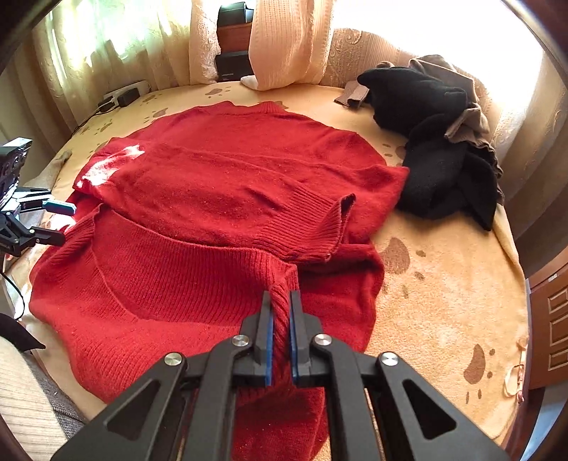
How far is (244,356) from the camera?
0.237 feet

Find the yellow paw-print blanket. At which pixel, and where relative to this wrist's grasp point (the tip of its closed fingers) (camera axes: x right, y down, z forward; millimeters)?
(444, 284), offset (173, 9, 51)

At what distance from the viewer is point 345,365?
0.209ft

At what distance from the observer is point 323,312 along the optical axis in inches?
6.59

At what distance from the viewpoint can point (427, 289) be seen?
0.18m

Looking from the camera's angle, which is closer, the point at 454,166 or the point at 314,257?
the point at 314,257

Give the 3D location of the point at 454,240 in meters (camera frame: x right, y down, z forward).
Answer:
(0.215, -0.001, 0.206)

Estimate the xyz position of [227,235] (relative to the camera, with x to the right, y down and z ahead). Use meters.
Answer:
(-0.044, -0.005, 0.183)

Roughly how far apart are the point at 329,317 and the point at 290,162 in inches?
6.81

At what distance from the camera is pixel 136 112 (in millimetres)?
411

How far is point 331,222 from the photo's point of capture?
0.575 feet

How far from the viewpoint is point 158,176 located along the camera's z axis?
8.93 inches

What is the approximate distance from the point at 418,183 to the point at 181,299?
0.26 metres

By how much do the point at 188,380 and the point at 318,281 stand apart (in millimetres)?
137

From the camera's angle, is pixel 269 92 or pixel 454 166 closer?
pixel 454 166

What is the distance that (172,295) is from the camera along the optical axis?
15.9 cm

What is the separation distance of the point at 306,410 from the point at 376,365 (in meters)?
0.08

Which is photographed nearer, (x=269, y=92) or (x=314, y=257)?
(x=314, y=257)
